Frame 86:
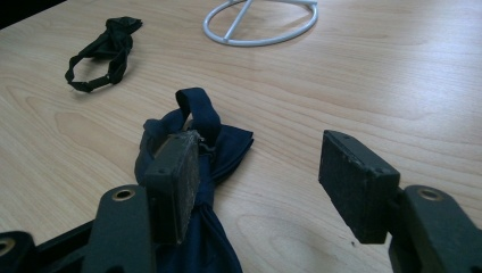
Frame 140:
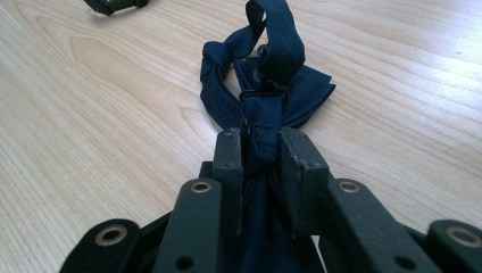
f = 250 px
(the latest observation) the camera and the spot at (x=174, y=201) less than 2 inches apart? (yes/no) no
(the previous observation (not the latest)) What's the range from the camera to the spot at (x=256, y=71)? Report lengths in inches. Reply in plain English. The distance between the lens and the spot at (x=256, y=71) is 8.9 inches.
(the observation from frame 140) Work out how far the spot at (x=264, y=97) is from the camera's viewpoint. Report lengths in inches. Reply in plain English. The spot at (x=264, y=97) sits 4.1 inches from the camera.
